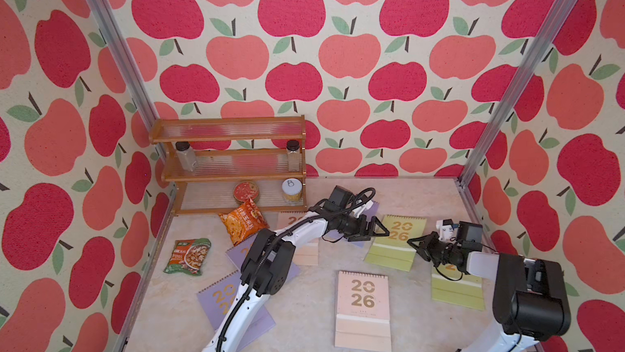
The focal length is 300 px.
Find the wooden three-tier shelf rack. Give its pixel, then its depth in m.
(213, 165), 1.169 m
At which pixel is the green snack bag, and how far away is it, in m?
(189, 256), 0.980 m
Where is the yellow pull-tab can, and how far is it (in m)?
(291, 187), 1.117 m
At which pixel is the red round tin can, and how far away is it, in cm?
(244, 190), 113.5 cm
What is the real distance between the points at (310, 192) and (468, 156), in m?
0.642
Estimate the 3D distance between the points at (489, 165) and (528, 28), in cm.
44.4
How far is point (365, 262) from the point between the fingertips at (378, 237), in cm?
9.4
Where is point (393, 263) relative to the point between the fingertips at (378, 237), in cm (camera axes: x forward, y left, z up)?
-0.7, -4.7, -8.4
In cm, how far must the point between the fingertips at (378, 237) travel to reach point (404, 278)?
15.1
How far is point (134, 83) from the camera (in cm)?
92.6
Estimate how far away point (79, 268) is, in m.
0.715
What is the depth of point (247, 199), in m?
1.081
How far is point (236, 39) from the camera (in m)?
0.870
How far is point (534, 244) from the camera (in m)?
0.892
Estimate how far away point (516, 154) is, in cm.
98.6
